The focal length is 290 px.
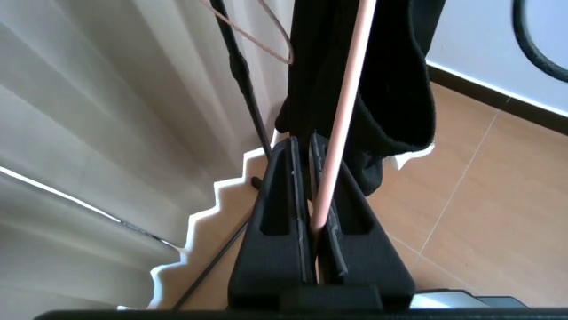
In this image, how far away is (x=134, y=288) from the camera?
1.051 meters

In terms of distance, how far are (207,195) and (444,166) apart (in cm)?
98.4

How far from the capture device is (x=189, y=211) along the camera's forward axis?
1.137m

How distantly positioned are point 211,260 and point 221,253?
4.6cm

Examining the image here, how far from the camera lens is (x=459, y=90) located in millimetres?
1294

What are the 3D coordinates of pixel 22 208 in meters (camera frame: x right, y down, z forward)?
(-0.526, 0.098, 0.588)

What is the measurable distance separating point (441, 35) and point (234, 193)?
106.9 centimetres

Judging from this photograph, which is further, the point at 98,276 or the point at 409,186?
the point at 409,186

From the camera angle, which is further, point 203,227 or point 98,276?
point 203,227

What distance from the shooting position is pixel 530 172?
1132mm

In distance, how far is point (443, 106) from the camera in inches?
53.05

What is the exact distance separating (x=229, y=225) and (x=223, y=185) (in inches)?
6.72

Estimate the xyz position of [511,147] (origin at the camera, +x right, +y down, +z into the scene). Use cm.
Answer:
(96.3, -5.6, 119.6)

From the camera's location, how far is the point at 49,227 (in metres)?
0.664

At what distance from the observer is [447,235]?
1075mm

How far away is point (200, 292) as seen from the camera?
110.6 cm

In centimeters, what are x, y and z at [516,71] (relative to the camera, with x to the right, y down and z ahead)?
(90.1, -34.0, 109.8)

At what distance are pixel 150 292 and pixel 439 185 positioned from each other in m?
1.239

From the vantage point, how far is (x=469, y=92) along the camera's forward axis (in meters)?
1.272

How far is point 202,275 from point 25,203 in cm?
68.8
